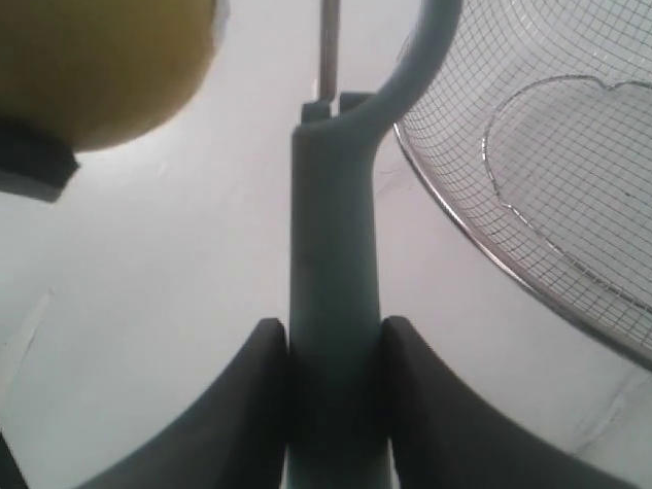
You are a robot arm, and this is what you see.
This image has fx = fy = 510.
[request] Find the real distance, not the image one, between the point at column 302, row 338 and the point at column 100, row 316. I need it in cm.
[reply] 29.5cm
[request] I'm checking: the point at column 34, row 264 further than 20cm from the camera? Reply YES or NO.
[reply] YES
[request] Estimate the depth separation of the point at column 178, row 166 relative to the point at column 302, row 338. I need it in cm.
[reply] 29.5cm
